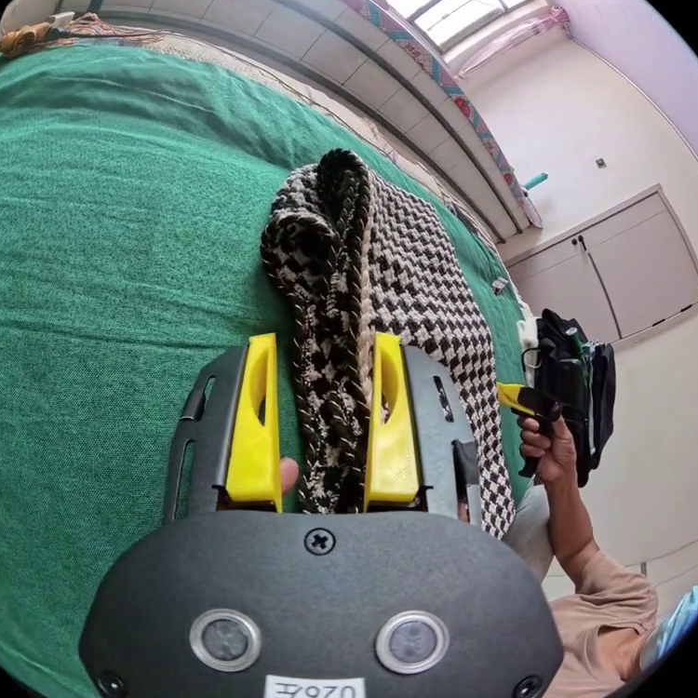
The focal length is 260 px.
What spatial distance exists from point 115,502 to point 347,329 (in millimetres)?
171

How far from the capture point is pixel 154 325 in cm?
11.9

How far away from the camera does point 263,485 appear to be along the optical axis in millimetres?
63

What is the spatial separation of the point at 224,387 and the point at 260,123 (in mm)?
317

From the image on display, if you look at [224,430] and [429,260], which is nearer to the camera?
[224,430]

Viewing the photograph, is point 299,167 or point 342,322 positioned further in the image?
point 299,167

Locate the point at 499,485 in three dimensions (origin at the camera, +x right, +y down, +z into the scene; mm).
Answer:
(194, 173, 280)

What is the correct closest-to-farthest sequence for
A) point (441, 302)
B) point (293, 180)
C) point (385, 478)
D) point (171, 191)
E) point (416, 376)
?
point (385, 478)
point (416, 376)
point (171, 191)
point (293, 180)
point (441, 302)

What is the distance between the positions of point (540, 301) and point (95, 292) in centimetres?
260.8

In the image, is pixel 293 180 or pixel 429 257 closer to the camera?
pixel 293 180

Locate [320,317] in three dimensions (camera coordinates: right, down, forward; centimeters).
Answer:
(-2.0, -2.2, 18.0)

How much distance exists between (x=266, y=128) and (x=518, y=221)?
2.458 m

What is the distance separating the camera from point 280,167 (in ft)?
0.797

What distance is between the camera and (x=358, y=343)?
175 mm

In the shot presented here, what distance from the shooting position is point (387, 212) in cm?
26.1

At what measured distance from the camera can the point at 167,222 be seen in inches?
5.39

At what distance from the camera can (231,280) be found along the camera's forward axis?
6.26 inches

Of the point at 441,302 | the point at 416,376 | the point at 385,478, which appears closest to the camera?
the point at 385,478

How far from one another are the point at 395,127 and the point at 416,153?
8.72 inches

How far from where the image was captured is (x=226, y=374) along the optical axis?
0.092m

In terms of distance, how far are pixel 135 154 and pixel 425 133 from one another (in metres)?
1.421

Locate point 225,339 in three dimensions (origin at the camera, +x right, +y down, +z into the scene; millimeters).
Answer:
(-73, -6, 146)

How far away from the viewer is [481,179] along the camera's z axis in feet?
4.551
